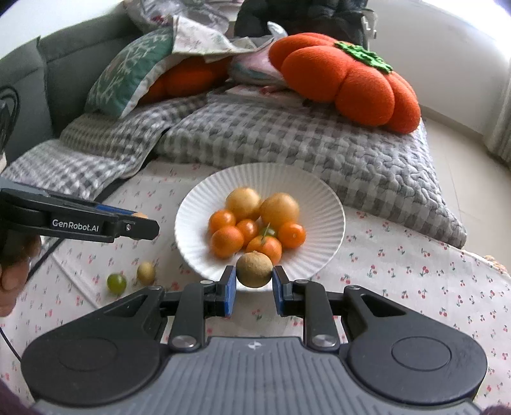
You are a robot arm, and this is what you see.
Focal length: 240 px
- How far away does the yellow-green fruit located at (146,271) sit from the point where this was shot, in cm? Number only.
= 27
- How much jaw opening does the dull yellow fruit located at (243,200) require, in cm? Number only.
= 5
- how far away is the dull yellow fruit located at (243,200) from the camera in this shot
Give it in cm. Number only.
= 30
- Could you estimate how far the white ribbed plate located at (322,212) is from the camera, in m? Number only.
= 0.30
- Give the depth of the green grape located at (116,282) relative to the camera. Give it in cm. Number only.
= 25
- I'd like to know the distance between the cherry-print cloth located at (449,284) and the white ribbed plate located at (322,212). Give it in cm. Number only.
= 22
